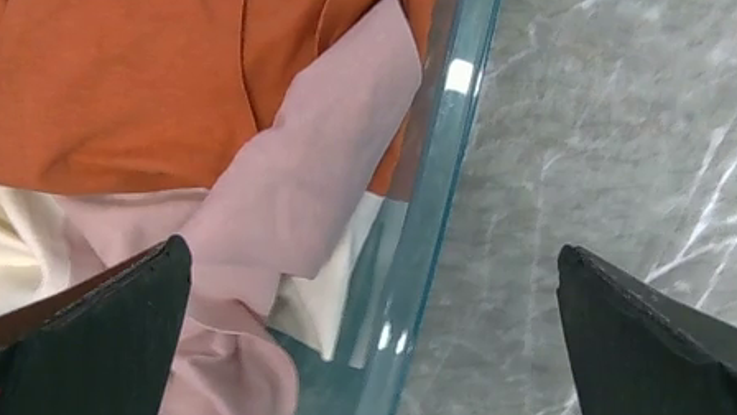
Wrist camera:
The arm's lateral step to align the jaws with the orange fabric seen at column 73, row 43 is 10 centimetres to the left.
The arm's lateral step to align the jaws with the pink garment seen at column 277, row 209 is 4 centimetres to the left.
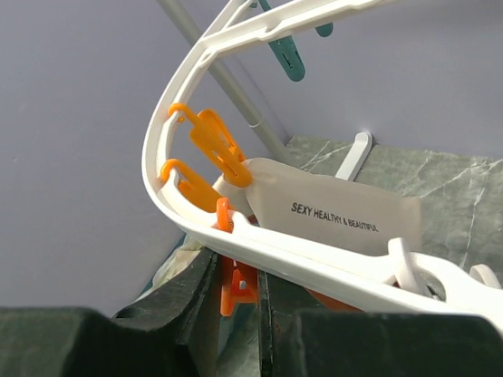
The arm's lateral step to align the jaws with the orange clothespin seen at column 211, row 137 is 2 centimetres to the left.
